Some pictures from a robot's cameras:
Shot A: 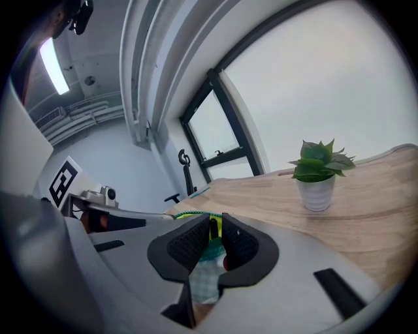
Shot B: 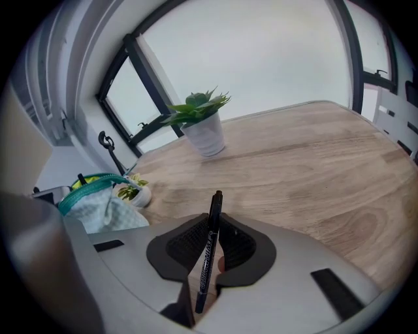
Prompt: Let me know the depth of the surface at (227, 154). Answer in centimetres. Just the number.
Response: 24.6

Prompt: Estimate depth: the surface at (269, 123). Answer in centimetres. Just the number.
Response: 27.8

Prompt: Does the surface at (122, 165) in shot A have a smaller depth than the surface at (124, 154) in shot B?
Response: nope

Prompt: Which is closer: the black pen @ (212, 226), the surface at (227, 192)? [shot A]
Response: black pen @ (212, 226)

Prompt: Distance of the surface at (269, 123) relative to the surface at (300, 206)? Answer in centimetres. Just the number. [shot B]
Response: 27.1

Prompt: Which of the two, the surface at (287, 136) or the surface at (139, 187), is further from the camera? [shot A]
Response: surface at (139, 187)

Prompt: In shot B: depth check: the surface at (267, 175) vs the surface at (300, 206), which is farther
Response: surface at (267, 175)

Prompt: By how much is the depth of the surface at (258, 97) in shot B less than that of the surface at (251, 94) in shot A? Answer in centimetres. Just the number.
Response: 10.5

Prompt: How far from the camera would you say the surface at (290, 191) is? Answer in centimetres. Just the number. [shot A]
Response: 30.5

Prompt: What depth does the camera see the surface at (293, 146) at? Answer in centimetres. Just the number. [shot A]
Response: 64.2

